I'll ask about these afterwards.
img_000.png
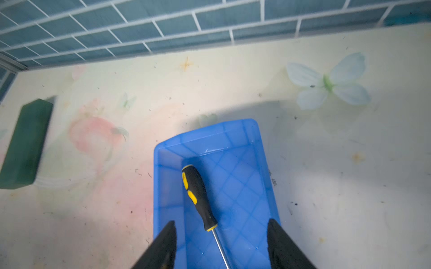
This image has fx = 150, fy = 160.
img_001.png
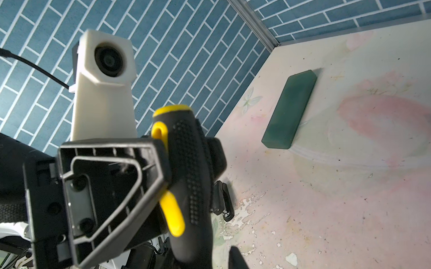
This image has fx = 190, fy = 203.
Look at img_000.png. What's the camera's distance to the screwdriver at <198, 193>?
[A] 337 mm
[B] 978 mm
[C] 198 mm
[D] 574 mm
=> C
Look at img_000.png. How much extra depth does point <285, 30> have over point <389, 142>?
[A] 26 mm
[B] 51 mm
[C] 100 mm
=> C
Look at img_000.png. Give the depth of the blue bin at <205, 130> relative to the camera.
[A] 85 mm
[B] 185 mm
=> B
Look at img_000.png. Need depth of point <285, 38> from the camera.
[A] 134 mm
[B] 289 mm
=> B
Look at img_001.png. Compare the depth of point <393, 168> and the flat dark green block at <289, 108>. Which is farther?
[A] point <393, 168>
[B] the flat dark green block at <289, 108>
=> B
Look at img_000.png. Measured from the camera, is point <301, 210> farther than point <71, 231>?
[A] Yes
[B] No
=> B
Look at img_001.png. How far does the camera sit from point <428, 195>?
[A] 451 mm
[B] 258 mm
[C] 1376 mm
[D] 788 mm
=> B
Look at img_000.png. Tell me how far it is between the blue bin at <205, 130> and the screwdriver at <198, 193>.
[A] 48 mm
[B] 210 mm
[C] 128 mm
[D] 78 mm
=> D
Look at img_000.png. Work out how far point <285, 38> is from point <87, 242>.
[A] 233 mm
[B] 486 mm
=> B
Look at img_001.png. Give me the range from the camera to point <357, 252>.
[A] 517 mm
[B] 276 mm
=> B
